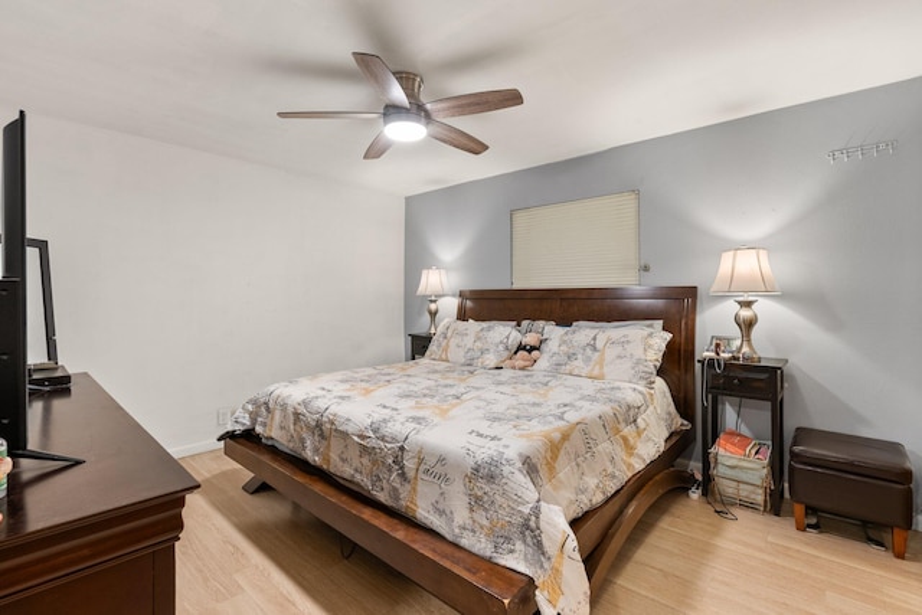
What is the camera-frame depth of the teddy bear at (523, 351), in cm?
334.6
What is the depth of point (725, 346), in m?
2.88
